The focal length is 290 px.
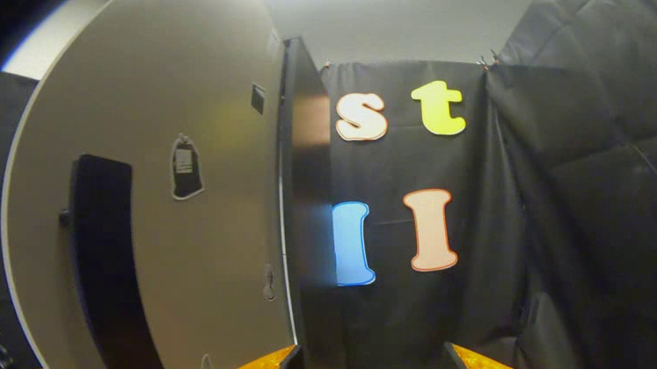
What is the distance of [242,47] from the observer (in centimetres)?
28.4

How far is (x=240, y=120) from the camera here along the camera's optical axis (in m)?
0.285

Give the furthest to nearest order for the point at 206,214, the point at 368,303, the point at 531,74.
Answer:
the point at 368,303
the point at 531,74
the point at 206,214

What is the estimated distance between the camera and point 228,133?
0.262 meters

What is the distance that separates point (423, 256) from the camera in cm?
79.6

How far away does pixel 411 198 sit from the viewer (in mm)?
846

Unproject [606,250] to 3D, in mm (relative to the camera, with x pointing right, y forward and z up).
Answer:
(531, 324, -116)

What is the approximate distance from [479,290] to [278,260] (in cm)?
70.6

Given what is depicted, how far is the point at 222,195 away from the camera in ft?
0.802

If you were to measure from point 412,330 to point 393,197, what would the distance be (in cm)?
49.9

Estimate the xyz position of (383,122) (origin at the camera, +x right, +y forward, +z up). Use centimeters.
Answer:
(18.1, 92.4, 24.4)

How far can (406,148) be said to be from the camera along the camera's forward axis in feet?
2.922

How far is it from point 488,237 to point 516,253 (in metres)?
0.109

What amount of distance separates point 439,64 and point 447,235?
751 millimetres

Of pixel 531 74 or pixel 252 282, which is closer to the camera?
pixel 252 282

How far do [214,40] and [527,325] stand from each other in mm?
998

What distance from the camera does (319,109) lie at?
0.601 meters

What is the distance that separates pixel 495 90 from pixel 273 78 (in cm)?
84.7

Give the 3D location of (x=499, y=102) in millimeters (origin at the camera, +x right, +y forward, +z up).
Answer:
(575, 820, 360)

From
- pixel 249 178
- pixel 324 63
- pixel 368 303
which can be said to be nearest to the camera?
pixel 249 178

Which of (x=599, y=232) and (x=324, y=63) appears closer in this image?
(x=599, y=232)

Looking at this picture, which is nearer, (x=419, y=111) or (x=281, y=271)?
(x=281, y=271)

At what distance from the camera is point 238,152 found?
0.922 feet
